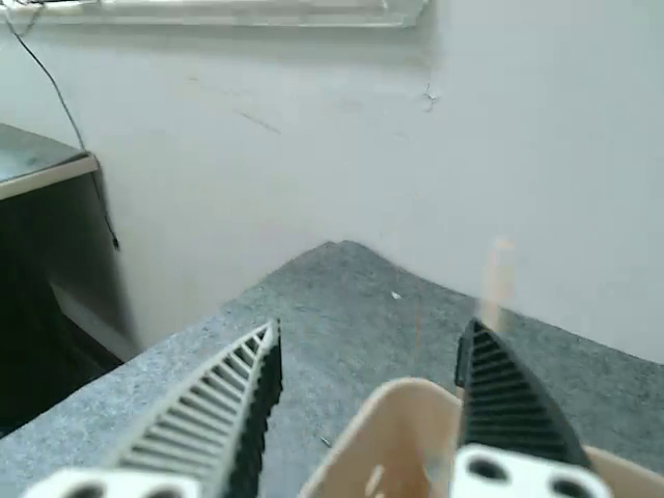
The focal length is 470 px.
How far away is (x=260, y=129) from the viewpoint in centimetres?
58.2

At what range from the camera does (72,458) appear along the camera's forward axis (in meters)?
0.337

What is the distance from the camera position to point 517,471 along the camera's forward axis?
0.072 m

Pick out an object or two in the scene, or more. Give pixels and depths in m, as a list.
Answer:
- white wall (416, 157): 0.455 m

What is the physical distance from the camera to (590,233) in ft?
1.243

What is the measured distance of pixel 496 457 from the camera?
2.95 inches

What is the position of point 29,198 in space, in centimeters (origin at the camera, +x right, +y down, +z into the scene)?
(-63.6, -11.1, 99.3)

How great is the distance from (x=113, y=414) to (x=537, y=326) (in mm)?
371

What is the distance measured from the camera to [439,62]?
0.403 meters

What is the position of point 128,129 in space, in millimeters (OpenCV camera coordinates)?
(-343, -206, 796)

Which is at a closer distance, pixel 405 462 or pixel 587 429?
pixel 405 462

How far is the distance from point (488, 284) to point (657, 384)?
0.508ft

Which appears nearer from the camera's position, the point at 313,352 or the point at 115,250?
the point at 313,352

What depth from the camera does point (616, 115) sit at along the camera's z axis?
1.099 feet

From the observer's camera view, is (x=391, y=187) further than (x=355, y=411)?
Yes

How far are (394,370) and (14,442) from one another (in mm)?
297

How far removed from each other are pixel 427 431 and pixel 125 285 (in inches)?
42.11

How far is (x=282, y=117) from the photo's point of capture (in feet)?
1.803
